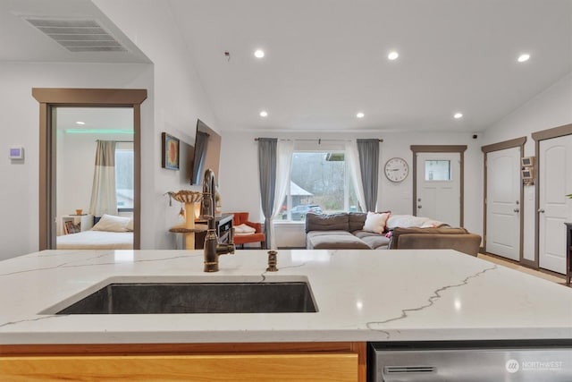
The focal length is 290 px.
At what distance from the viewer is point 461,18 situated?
10.0 ft

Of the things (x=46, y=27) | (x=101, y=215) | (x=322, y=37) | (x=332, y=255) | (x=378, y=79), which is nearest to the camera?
(x=332, y=255)

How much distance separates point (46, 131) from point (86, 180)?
120 inches

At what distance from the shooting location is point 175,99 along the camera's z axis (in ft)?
10.1

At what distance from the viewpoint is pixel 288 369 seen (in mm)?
652

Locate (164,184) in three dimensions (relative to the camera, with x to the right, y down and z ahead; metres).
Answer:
(-1.18, -0.06, 2.81)

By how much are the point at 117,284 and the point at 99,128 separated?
5.04 m

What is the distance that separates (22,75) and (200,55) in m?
1.74

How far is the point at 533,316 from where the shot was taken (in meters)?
0.70

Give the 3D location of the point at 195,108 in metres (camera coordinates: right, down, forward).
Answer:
(-1.19, -1.08, 3.79)

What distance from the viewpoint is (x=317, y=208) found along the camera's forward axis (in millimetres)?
5668

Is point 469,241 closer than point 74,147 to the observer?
Yes

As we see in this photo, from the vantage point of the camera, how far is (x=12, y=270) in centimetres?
107

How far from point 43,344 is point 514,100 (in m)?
5.87

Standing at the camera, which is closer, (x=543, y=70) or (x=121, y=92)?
(x=121, y=92)

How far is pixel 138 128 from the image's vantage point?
255cm

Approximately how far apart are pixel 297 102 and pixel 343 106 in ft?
2.49

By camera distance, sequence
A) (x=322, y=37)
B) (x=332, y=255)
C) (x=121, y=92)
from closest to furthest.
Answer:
(x=332, y=255) → (x=121, y=92) → (x=322, y=37)

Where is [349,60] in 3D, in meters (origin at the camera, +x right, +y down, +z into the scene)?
(0.79, -1.64, 3.63)

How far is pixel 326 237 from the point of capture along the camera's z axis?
428 cm

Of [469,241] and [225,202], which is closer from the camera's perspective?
[469,241]

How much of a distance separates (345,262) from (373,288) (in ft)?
1.08

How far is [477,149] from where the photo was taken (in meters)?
5.56
